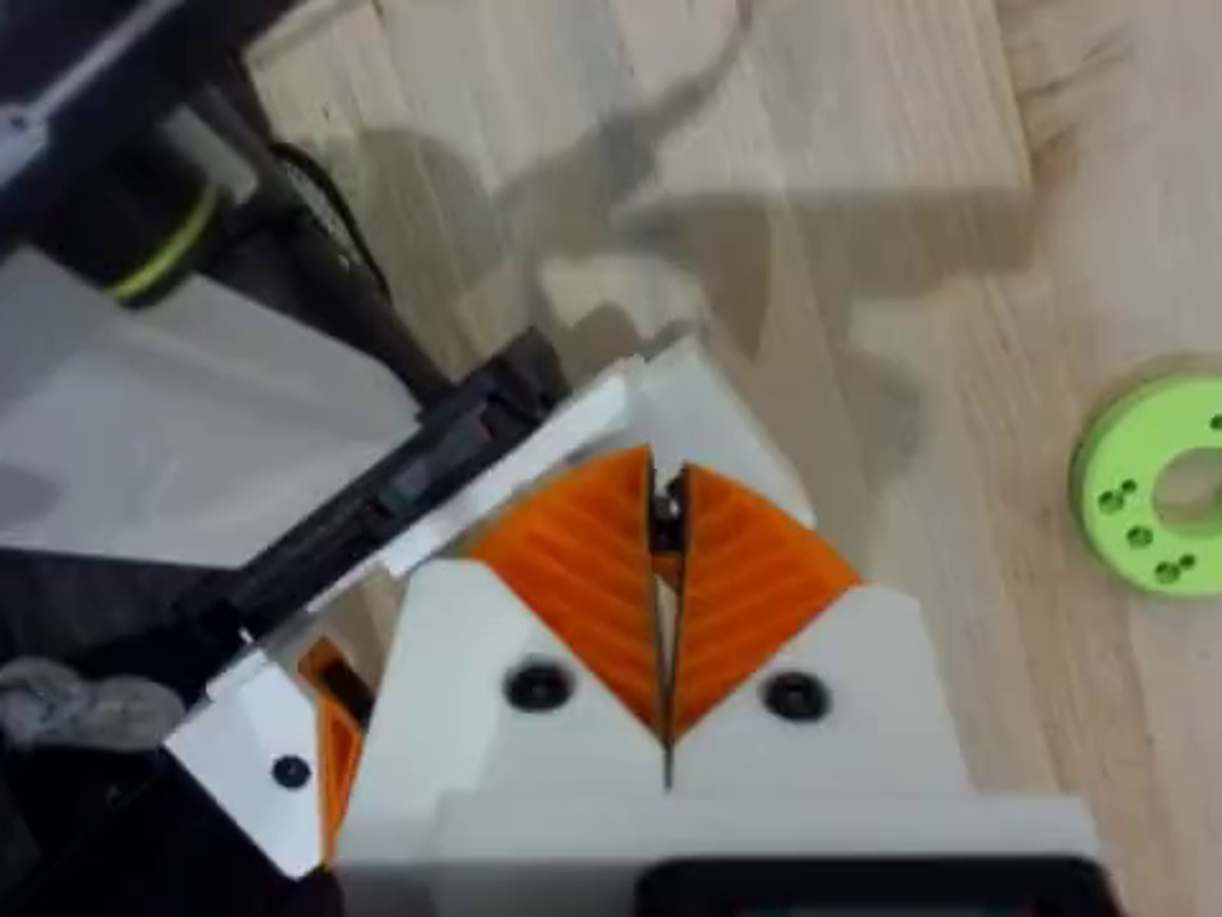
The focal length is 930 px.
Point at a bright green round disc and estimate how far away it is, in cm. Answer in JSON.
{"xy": [1197, 548], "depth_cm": 37.0}
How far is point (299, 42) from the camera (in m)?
0.379
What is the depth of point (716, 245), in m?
0.381
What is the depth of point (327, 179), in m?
0.388
